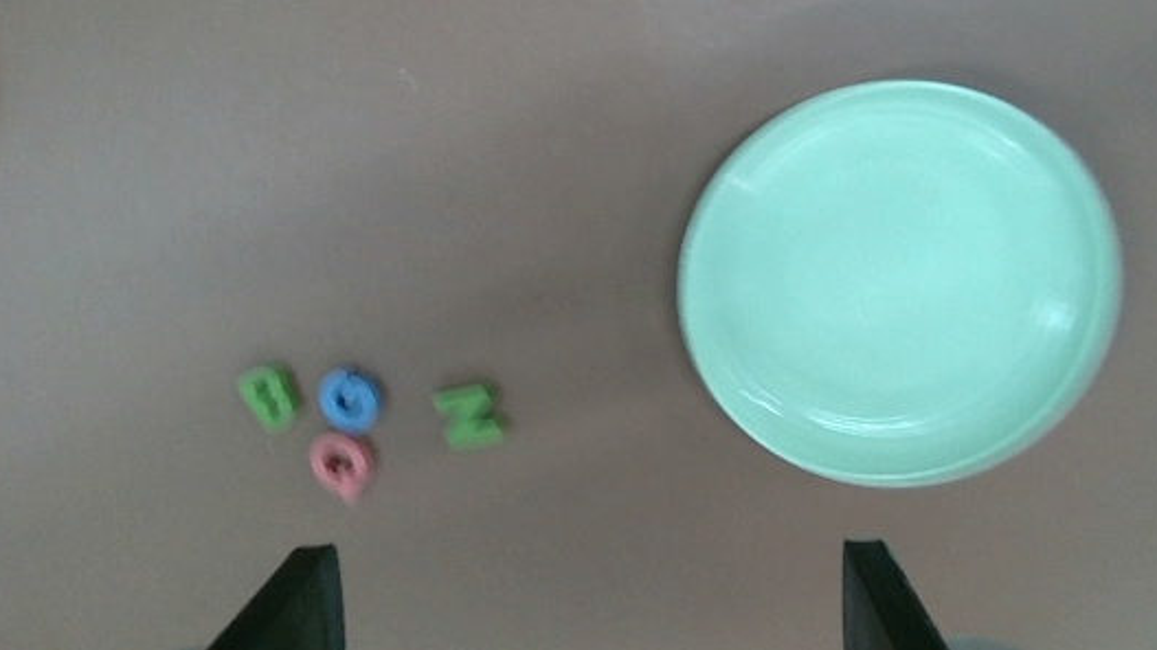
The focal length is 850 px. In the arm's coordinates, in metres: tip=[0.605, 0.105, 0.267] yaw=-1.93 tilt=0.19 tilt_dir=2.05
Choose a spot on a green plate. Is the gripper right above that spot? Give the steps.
Green plate: at (899, 277)
Where the gripper would land: (685, 242)
Gap right in the image ~ 0.104 m
Gap up in the image ~ -0.021 m
Image right, in the arm's axes = (cos(yaw), sin(yaw)) = (cos(-1.93), sin(-1.93)) = (-0.352, -0.936)
Image up, in the arm's axes = (-sin(yaw), cos(yaw)) = (0.936, -0.352)
Move = gap right * image right + gap up * image up = 0.104 * (-0.352, -0.936) + (-0.021) * (0.936, -0.352) = (-0.056, -0.090) m
Target = tip + move = (0.605, 0.105) + (-0.056, -0.090) = (0.549, 0.015) m
Distance to move = sqrt((-0.056)**2 + (-0.090)**2) = 0.106 m
Lined up (within 0.02 m)? 0.106 >= 0.02, so no
